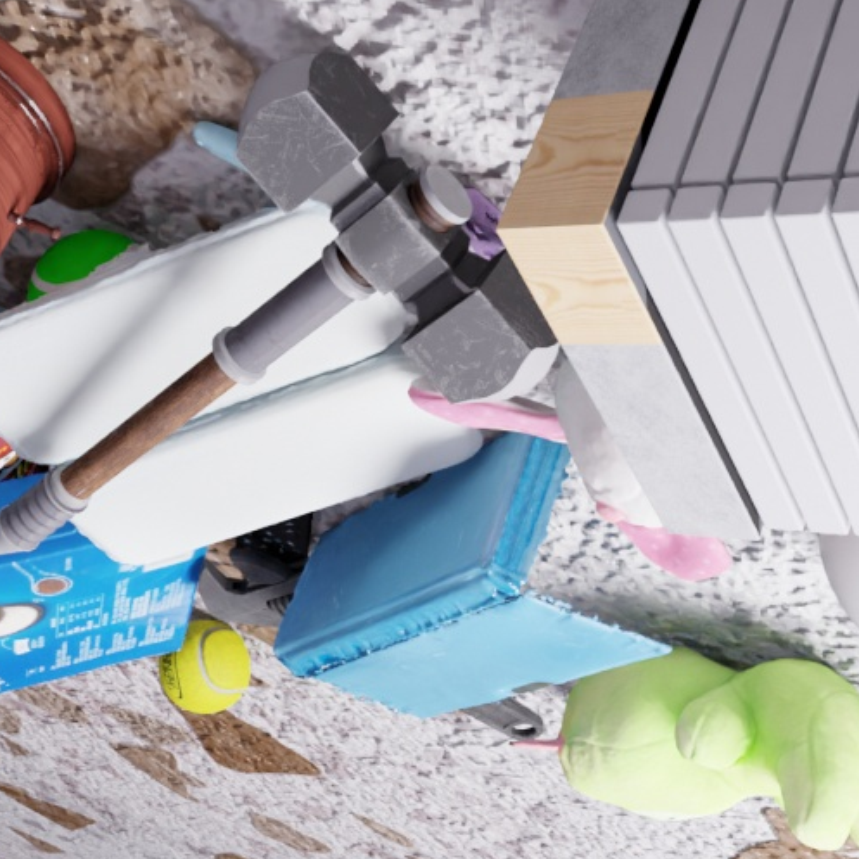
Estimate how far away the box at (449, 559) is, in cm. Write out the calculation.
Edge pixels: (276, 644), (560, 493)
Physical span ≈ 16.8 cm
Span in the image = √((560 − 276)² + (644 − 493)²) = 322 px
Focal length ≈ 1590 px
Distance = focal length × physical span / span in the image = 1590 × 16.8 / 322 = 83.0 cm
